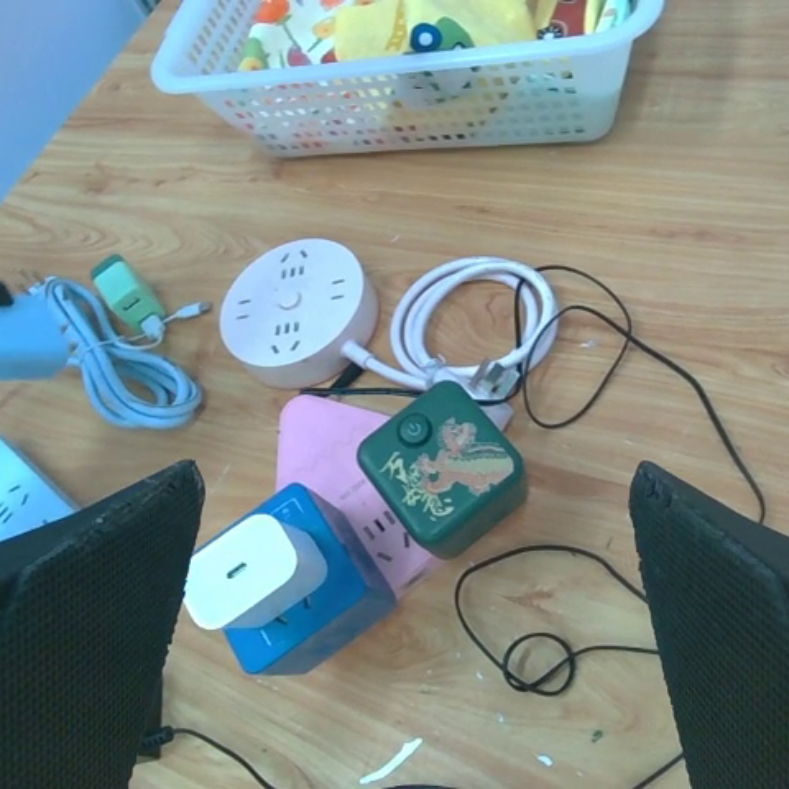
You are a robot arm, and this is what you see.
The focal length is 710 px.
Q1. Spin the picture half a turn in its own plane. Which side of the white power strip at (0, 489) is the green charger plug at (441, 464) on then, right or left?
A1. Left

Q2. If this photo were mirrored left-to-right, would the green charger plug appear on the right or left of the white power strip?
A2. Left

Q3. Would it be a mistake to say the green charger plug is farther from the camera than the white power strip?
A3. Yes

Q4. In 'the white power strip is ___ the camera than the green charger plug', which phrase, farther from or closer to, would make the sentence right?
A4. Farther from

